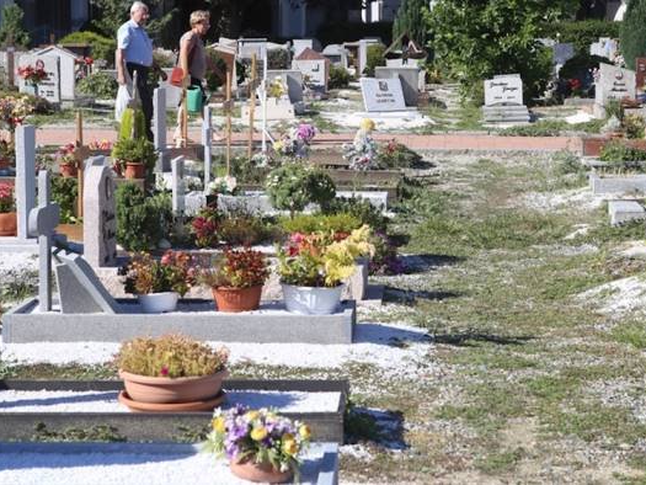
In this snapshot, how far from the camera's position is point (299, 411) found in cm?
937

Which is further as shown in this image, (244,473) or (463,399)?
(463,399)

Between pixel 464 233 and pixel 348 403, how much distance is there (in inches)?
326

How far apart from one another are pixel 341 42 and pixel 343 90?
2051 cm

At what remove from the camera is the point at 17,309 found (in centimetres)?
1216

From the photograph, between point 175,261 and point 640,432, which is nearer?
point 640,432

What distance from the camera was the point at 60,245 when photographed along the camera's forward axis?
1226cm

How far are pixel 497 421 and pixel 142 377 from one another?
2194mm

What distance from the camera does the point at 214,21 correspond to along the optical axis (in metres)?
54.4

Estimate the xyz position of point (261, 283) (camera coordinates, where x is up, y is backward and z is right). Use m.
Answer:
(-0.31, -12.14, -0.46)

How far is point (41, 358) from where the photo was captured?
453 inches

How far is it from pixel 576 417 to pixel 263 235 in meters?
5.89

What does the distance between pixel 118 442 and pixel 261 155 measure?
1229 centimetres

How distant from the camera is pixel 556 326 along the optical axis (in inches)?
509

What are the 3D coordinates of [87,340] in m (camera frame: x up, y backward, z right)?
(-0.71, -11.87, -1.70)

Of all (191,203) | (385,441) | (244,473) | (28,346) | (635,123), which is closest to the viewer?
(244,473)

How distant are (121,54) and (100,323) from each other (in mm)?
7546

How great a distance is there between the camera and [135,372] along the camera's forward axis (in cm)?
943

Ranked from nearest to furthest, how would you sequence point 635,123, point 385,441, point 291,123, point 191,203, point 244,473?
point 244,473, point 385,441, point 191,203, point 635,123, point 291,123

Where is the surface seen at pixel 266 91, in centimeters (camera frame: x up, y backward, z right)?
(210, -2280, -79)

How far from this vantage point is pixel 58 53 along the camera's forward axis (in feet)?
108

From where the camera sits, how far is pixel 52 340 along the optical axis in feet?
39.1

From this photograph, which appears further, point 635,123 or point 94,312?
point 635,123
